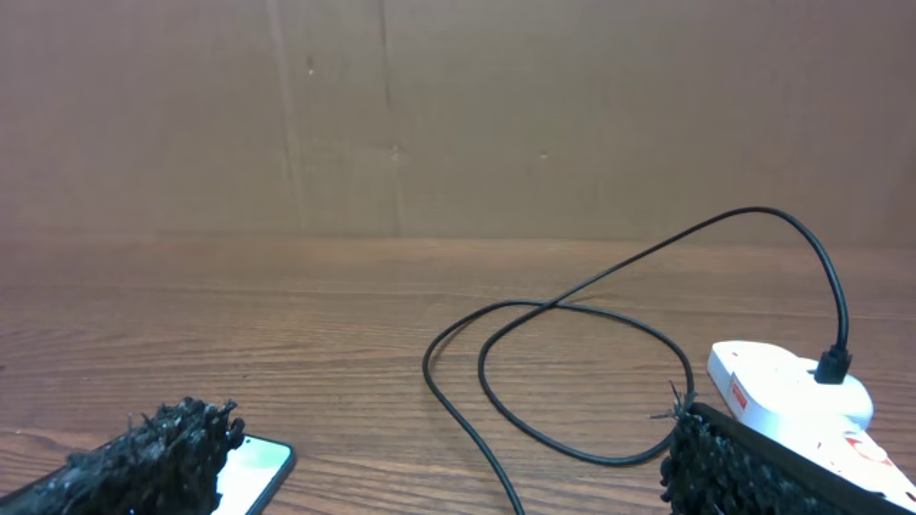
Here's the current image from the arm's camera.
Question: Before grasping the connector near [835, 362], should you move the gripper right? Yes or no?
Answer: Yes

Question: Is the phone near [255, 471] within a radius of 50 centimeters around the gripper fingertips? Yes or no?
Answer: Yes

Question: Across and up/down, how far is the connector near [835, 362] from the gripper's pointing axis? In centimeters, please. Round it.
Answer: 22 centimeters to the right; 10 centimeters down

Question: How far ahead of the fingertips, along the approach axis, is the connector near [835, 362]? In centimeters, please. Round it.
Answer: 15 centimeters

